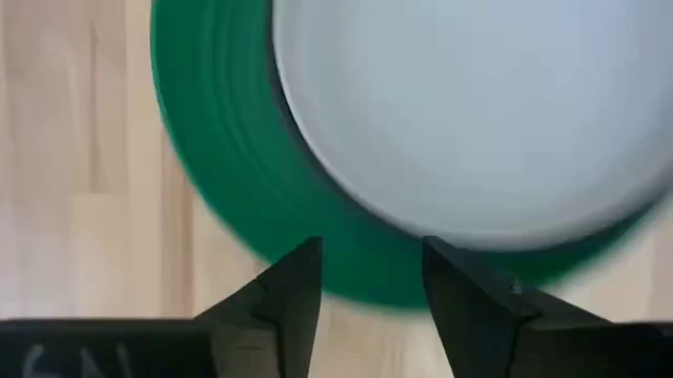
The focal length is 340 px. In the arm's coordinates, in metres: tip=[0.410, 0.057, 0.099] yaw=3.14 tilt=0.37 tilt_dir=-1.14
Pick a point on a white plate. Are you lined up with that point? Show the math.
White plate: at (480, 106)
Spot straight below the gripper: (379, 228)
Error right in the picture ≈ 0.046 m
Error up in the picture ≈ 0.058 m
Picture right, in the arm's axes = (cos(yaw), sin(yaw)) = (cos(3.14), sin(3.14)) = (-1.000, 0.002)
Picture up, in the arm's axes = (-sin(yaw), cos(yaw)) = (-0.002, -1.000)
Move = error right * picture right + error up * picture up = 0.046 * (-1.000, 0.002) + 0.058 * (-0.002, -1.000) = (-0.046, -0.058) m
Target = tip + move = (0.410, 0.057) + (-0.046, -0.058) = (0.364, -0.001) m
Distance to move = sqrt((-0.046)^2 + (-0.058)^2) = 0.074 m
Lined up (within 0.02 m)? 0.074 >= 0.02, so no
